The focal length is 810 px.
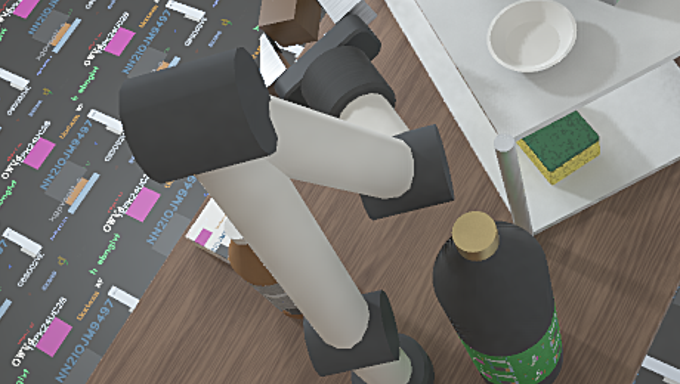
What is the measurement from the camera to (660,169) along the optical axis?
33.13 inches

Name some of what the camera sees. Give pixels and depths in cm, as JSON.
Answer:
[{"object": "bottle", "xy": [500, 303], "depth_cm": 56.8}, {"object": "cube", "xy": [290, 15], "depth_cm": 74.0}, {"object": "bowl", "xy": [531, 34], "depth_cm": 71.3}]

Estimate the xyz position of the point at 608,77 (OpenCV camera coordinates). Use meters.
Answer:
(0.226, -0.097, 0.676)

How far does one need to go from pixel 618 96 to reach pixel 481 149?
16.2 cm

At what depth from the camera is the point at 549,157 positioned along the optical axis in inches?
32.99

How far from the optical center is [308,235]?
549mm

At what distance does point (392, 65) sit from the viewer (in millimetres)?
1007

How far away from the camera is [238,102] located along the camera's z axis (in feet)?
1.425

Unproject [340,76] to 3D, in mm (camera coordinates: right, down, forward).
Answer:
(1, -94, 669)

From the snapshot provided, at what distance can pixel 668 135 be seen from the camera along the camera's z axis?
84.9 cm

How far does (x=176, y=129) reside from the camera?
44.2 centimetres

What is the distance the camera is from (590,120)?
0.885 meters
